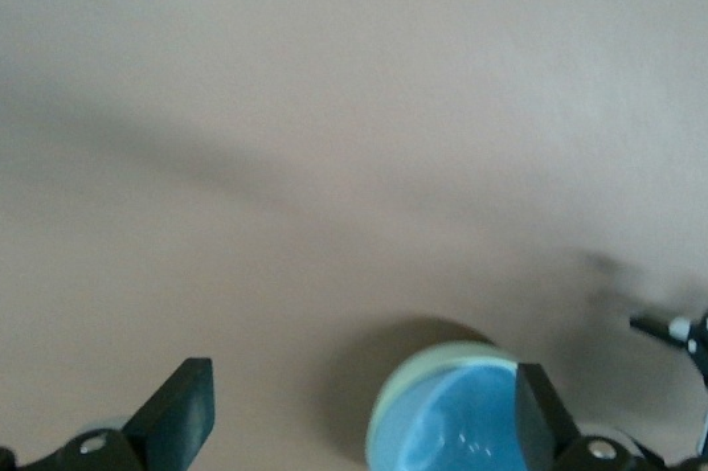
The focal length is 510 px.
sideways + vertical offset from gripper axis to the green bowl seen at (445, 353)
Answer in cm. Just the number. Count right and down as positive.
[4.2, 5.7]
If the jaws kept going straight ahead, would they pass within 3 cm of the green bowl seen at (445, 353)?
no
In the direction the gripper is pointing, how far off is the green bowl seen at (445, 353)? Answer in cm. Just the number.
17.1
